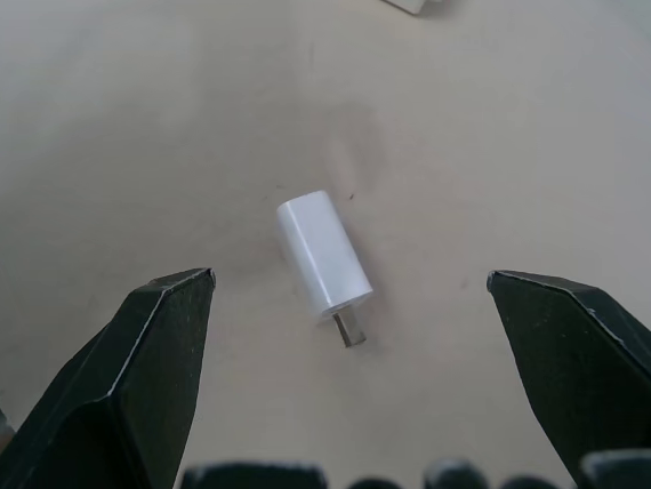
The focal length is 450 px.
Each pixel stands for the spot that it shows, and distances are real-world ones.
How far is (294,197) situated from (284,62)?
78 mm

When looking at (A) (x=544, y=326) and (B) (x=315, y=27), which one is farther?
(B) (x=315, y=27)

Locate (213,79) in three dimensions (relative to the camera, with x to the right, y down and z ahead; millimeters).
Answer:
(-57, -83, 225)

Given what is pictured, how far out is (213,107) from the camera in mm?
220

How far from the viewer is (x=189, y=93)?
0.220 m

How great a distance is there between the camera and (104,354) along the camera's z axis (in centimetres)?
6.3

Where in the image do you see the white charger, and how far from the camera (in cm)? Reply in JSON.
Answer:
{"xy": [322, 255], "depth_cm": 16.7}

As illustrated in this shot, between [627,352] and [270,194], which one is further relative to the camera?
[270,194]

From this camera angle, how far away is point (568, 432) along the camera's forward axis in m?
0.076

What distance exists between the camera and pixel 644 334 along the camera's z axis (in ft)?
0.219

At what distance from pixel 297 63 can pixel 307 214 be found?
0.350ft

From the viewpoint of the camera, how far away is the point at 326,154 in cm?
22.2

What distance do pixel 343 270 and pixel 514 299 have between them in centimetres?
7.9

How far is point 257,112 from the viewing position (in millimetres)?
223

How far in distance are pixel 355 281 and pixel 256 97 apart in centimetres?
11.6

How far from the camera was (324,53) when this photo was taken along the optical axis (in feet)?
0.797

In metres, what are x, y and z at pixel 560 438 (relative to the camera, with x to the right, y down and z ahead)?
(0.040, 0.033, 0.078)

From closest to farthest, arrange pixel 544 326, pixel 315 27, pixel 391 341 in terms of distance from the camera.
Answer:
pixel 544 326 → pixel 391 341 → pixel 315 27
